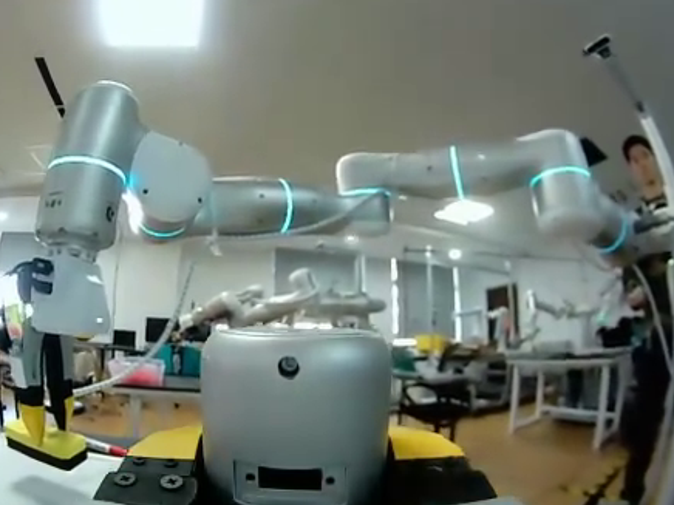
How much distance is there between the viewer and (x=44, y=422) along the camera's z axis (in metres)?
0.198

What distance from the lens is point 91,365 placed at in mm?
2468

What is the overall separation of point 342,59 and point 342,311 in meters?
1.615

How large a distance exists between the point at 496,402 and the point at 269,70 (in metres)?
4.367

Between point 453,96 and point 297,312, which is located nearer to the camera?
point 297,312

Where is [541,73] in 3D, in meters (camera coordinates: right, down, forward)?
(1.494, -1.319, 1.751)

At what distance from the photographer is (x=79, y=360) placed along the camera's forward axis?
2388 millimetres

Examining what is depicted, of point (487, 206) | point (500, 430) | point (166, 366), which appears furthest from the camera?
point (487, 206)

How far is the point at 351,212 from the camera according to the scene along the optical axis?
0.581 m

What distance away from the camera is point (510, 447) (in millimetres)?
2176

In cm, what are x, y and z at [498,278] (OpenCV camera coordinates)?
(289.0, 39.9, 533.1)

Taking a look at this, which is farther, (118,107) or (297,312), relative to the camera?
(297,312)

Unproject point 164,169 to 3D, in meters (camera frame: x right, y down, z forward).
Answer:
(-0.193, -0.101, 0.329)

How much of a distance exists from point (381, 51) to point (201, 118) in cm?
148.2

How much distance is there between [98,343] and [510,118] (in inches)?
210.28

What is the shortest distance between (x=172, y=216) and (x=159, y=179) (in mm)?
46

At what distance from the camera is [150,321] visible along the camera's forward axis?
3928mm

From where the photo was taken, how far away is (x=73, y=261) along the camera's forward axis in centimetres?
23.9

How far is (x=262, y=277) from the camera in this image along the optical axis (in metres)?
4.833

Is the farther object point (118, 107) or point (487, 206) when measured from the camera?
point (487, 206)

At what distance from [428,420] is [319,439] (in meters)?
2.446

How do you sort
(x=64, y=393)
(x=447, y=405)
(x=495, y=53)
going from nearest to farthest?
1. (x=64, y=393)
2. (x=495, y=53)
3. (x=447, y=405)

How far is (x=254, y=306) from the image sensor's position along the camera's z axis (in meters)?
1.474
